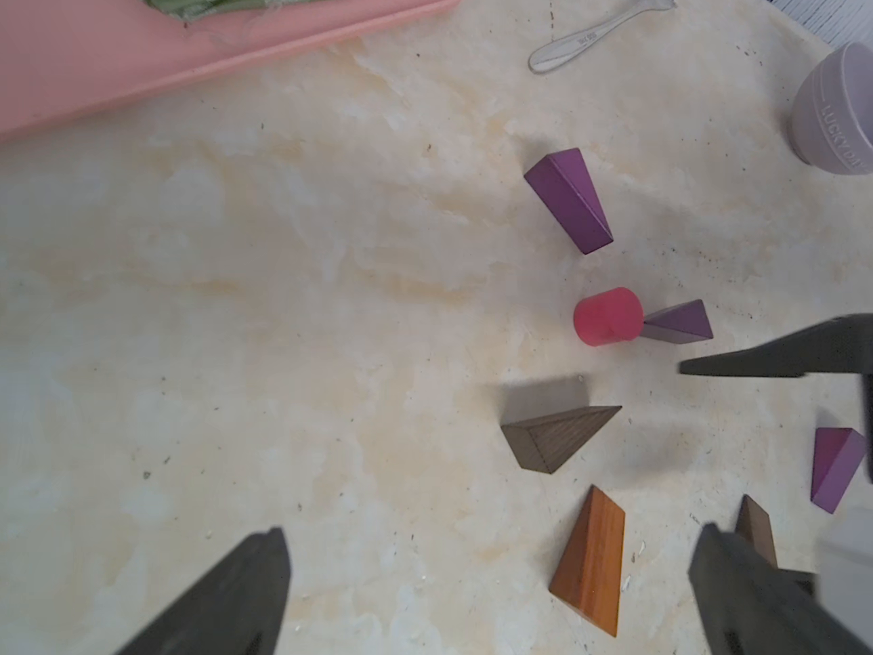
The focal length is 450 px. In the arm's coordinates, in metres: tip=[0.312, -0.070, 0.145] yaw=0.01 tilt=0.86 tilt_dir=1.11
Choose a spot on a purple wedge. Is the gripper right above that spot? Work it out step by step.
Purple wedge: at (682, 323)
Going straight down, the gripper lands at: (343, 479)
Offset right in the picture ≈ 0.200 m
Offset up in the picture ≈ 0.081 m
Picture right, in the arm's axes = (cos(yaw), sin(yaw)) = (cos(0.01), sin(0.01)) = (1.000, 0.010)
Picture up, in the arm's axes = (-sin(yaw), cos(yaw)) = (-0.010, 1.000)
Move = offset right × picture right + offset up × picture up = 0.200 × (1.000, 0.010) + 0.081 × (-0.010, 1.000) = (0.199, 0.083) m
Target = tip + move = (0.312, -0.070) + (0.199, 0.083) = (0.511, 0.013) m
Distance to move = √(0.199² + 0.083²) = 0.216 m
Lined up (within 0.02 m)? 0.216 ≥ 0.02, so no
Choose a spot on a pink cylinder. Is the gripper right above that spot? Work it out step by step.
Pink cylinder: at (607, 315)
Going straight down, the gripper lands at: (343, 479)
Offset right in the picture ≈ 0.136 m
Offset up in the picture ≈ 0.080 m
Picture right, in the arm's axes = (cos(yaw), sin(yaw)) = (cos(0.01), sin(0.01)) = (1.000, 0.010)
Picture up, in the arm's axes = (-sin(yaw), cos(yaw)) = (-0.010, 1.000)
Move = offset right × picture right + offset up × picture up = 0.136 × (1.000, 0.010) + 0.080 × (-0.010, 1.000) = (0.135, 0.081) m
Target = tip + move = (0.312, -0.070) + (0.135, 0.081) = (0.447, 0.011) m
Distance to move = √(0.135² + 0.081²) = 0.157 m
Lined up (within 0.02 m)? 0.157 ≥ 0.02, so no
